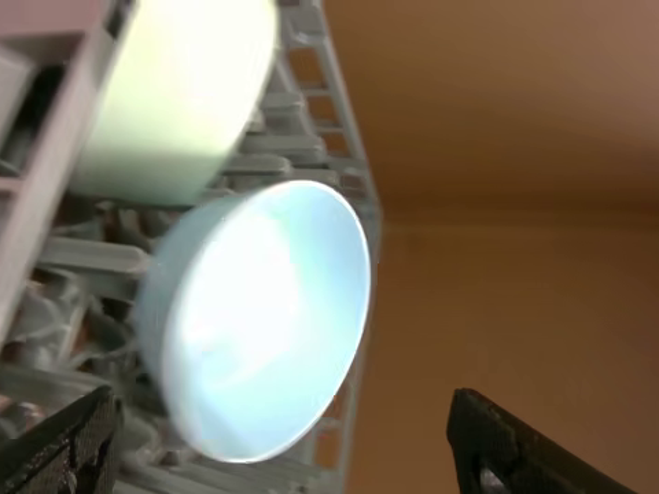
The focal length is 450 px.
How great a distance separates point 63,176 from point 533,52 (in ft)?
1.491

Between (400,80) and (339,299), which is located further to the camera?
(400,80)

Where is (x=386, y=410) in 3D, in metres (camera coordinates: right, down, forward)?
(0.089, 0.263, 0.724)

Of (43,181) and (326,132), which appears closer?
(43,181)

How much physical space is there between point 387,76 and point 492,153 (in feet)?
0.647

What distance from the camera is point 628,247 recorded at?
0.735 meters

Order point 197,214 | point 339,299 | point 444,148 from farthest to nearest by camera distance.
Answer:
1. point 444,148
2. point 339,299
3. point 197,214

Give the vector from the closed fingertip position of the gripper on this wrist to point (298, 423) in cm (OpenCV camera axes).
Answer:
(-0.6, 5.4, 12.9)

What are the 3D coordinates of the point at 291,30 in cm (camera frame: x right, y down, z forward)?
(-2.7, -15.1, 30.9)

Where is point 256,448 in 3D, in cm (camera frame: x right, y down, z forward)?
(-3.4, 9.4, 20.4)

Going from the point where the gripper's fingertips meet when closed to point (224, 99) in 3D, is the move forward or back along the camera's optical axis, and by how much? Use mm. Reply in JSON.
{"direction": "forward", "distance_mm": 53}

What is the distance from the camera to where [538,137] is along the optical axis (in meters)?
0.566

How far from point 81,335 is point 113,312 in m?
0.023

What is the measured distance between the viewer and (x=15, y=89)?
13.6 cm

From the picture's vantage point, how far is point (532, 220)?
759 millimetres

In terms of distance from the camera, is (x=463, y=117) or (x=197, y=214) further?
(x=463, y=117)

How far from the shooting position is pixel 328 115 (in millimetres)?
416

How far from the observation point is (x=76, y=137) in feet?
0.386

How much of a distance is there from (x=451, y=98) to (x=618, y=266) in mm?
423

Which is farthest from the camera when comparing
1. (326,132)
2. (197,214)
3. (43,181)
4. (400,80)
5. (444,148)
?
(444,148)

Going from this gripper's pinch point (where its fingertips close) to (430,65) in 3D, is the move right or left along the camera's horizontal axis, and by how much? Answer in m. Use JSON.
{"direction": "right", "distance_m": 0.114}

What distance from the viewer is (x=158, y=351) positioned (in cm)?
14.9

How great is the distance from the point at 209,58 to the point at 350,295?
5.95 inches

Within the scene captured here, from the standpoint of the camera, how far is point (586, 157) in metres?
0.592

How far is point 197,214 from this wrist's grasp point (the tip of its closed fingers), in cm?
10.0

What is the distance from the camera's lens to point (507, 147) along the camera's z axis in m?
0.594

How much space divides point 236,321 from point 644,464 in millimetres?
661
